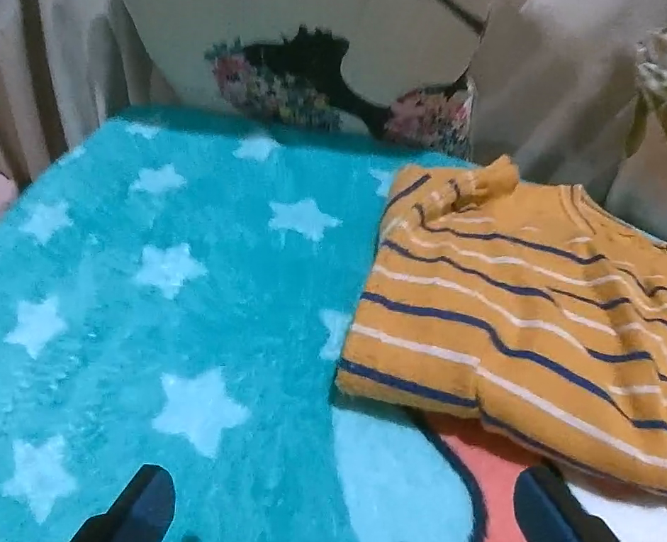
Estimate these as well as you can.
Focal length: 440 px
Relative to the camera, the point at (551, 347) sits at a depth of 206 millimetres.
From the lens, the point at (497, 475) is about 207 millimetres away.
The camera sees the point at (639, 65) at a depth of 285 millimetres.
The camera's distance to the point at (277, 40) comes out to 332 millimetres.
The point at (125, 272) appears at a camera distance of 295 millimetres.
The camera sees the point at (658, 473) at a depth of 162 millimetres.
